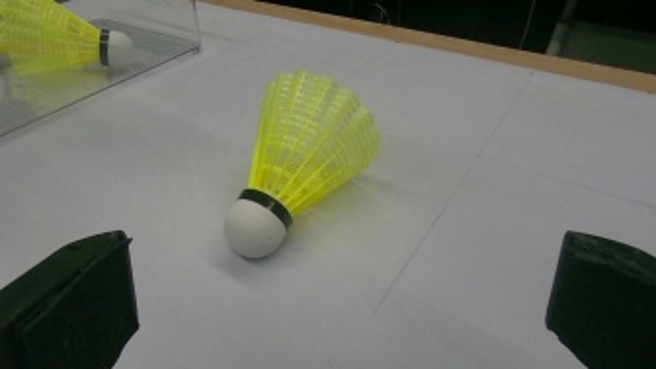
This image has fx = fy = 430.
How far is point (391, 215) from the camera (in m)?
0.210
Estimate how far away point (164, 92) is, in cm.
31.2
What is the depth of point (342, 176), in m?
0.198
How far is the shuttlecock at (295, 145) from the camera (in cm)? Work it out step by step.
Real size ≈ 6.9 cm
Edges: (236, 200), (353, 93)
Size in pixels = √((353 − 236)² + (200 − 93)²) = 159 px
Depth = focal length × real size ÷ size in pixels = 430 × 6.9 ÷ 159 = 18.7 cm
